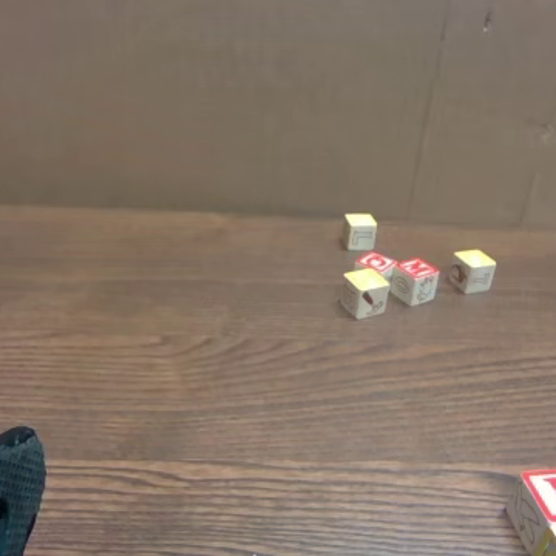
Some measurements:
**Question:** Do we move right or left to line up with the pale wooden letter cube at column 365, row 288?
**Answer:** right

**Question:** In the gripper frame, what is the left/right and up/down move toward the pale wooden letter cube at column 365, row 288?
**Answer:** right 55mm, down 122mm

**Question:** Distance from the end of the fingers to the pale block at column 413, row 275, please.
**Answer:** 369mm

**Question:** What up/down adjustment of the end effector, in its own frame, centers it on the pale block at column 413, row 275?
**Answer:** down 122mm

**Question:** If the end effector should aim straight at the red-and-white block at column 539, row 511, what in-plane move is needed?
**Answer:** right 120mm, down 141mm

